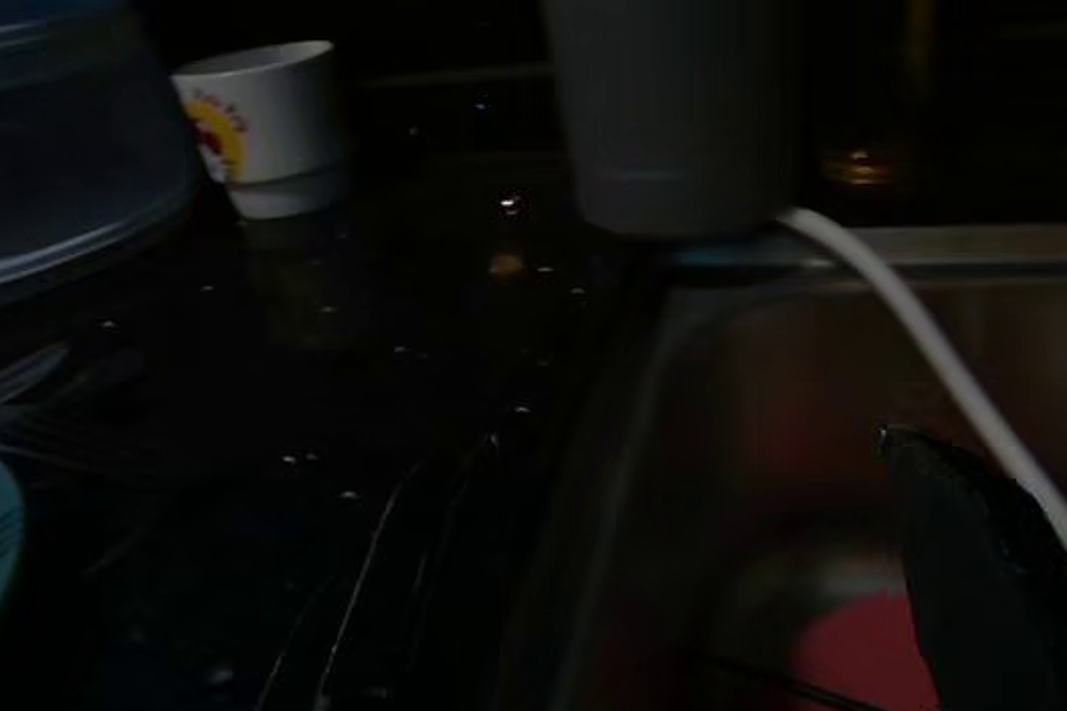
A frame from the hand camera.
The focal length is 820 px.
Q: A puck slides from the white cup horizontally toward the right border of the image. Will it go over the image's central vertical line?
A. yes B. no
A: A
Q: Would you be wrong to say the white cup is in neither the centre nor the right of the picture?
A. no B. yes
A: A
